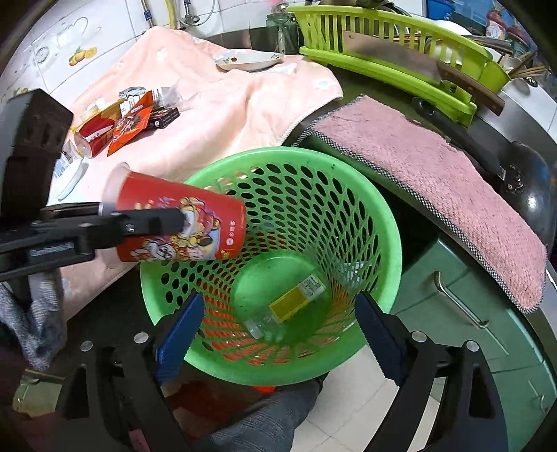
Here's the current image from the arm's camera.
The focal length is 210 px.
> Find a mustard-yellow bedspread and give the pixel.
Not in this picture.
> From the camera, how far is the pink mat at 435,184? Report lengths in millimeters. Roughly is fine. Leave out the unit.
178
> Give a pixel on the yellow label, and its distance along the optical axis in millimeters.
289,309, 348mm
> distance from camera to the lime dish rack at 383,72? Report lengths in millimeters. Roughly is fine. Leave out the unit.
264
